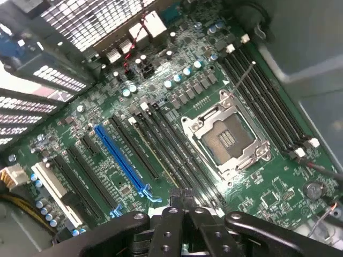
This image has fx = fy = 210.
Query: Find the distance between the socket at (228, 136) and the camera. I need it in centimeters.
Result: It's 25.1 cm away.
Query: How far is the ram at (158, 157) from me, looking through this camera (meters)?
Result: It's roughly 0.251 m from the lens.
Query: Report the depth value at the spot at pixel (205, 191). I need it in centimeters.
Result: Approximately 25.2 cm.
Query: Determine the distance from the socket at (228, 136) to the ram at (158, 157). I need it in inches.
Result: Around 3.4 in, point to point.
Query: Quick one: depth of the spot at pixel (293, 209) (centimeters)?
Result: About 25.8 cm.
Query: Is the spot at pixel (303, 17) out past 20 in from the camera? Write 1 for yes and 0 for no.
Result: 0
